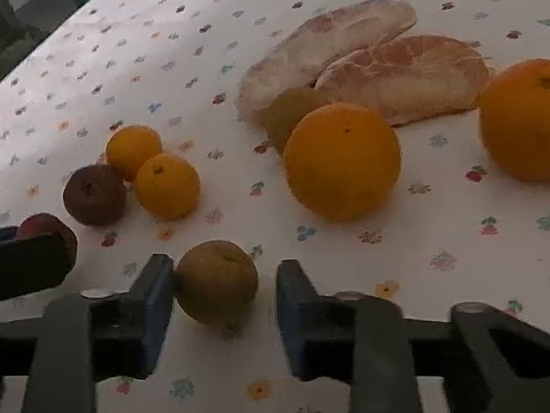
The direct distance between the green-brown fruit near (215,279) and the dark brown fruit near (94,195) works out to 9.3 centimeters.
A gripper closing on the dark brown fruit near (94,195) needs an opening of about 2.7 centimeters.
In camera coordinates, the green-brown fruit near (215,279) has a depth of 14.4 centimeters.
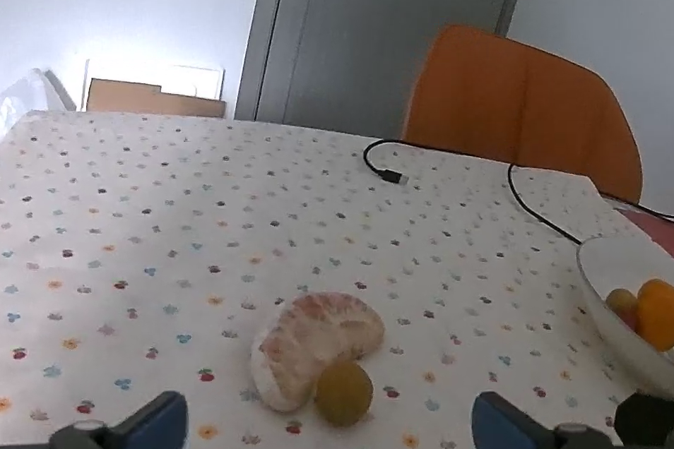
The direct distance between the orange chair near (522,114) and the small yellow-brown round fruit near (343,404) works out to 76.8 centimeters.
A gripper closing on the small yellow-brown round fruit near (343,404) needs an opening of about 2.8 centimeters.
In camera coordinates, the orange chair near (522,114) has a depth of 83.4 centimeters.
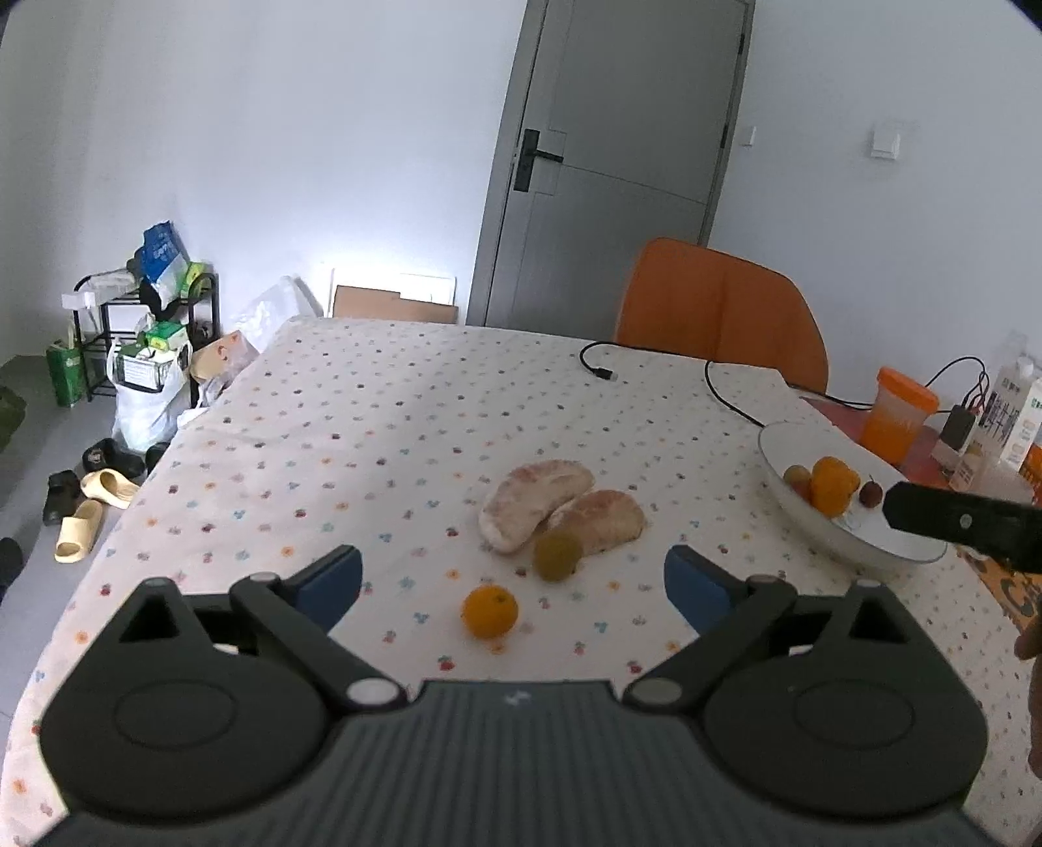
The direct distance between the greenish-yellow round fruit near (557,554) and the orange chair near (717,313) works out to 76.4 centimeters.
A gripper closing on the greenish-yellow round fruit near (557,554) needs an opening of about 2.5 centimeters.
In camera coordinates, the small orange near (490,611) has a depth of 20.7 centimeters.
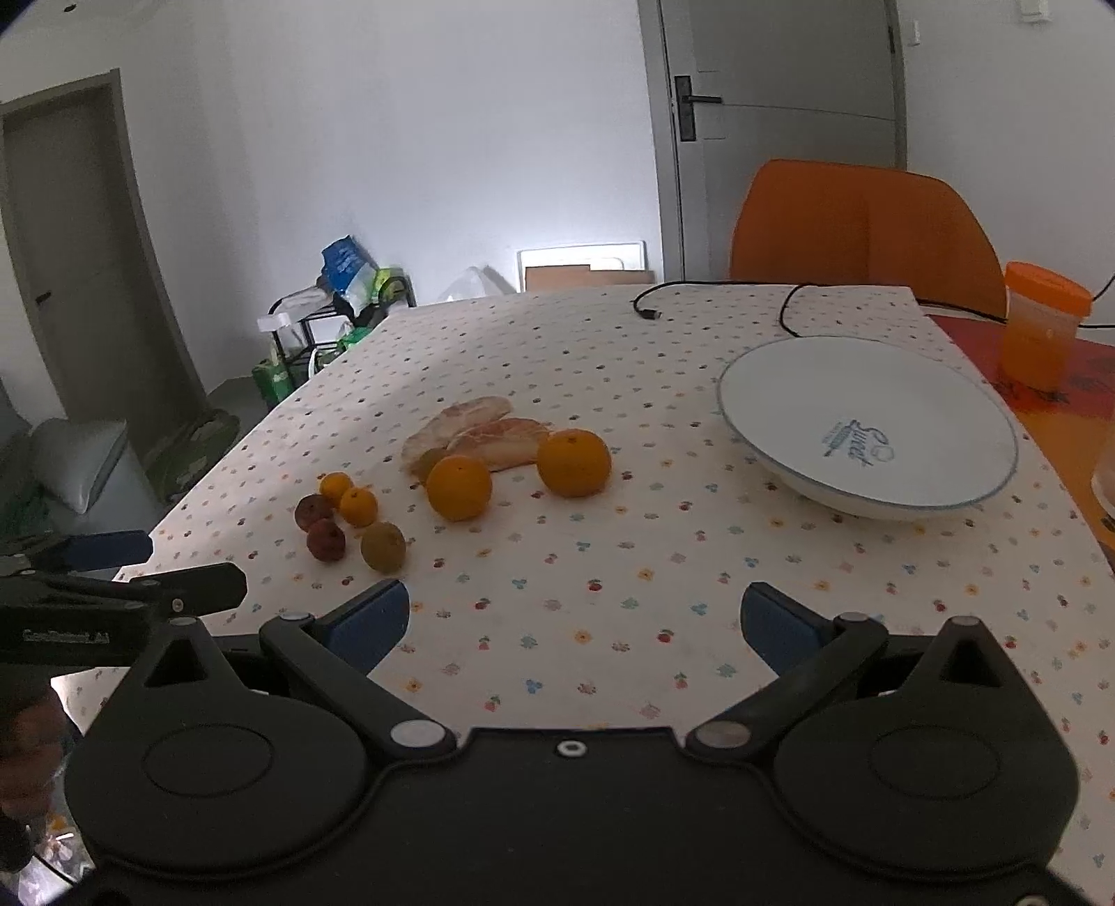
The direct distance between the fruit near (459,488) and the bowl near (870,474) works out to 24.9 centimeters.
A gripper closing on the fruit near (459,488) needs an opening of about 4.0 centimeters.
In camera coordinates, the fruit near (459,488) has a depth of 29.2 centimeters.
